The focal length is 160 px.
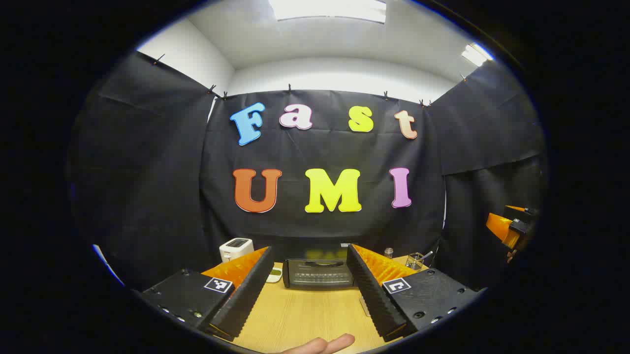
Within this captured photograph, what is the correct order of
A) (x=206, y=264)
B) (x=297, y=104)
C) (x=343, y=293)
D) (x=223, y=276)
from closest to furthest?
(x=223, y=276) → (x=343, y=293) → (x=206, y=264) → (x=297, y=104)

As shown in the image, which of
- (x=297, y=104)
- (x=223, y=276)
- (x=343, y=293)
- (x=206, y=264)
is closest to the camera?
(x=223, y=276)

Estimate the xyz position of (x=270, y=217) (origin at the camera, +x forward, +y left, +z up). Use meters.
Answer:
(0.855, 0.244, -0.245)

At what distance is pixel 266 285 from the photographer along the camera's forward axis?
509 mm

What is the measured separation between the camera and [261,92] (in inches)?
39.63

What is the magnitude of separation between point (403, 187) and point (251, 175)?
3.094 feet

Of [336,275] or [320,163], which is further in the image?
[320,163]

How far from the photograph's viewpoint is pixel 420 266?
492 millimetres

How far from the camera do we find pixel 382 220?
0.852 metres

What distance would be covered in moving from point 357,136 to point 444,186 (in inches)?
30.93

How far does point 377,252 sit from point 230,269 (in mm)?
972

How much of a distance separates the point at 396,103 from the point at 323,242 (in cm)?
123.6

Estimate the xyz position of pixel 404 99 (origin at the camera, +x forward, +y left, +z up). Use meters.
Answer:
(1.017, -0.785, 0.791)

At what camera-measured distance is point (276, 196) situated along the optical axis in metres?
0.886

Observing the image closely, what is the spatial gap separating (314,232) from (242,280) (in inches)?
32.25

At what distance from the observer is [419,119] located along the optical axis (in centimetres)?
92.9

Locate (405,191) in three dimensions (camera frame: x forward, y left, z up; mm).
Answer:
(869, -585, -86)

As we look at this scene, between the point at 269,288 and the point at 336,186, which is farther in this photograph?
the point at 336,186

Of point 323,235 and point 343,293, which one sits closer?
point 343,293

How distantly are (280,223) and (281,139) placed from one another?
1.930 feet

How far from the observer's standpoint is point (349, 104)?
1.004 metres

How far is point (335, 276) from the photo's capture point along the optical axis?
506 mm

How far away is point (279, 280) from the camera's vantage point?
0.561 meters
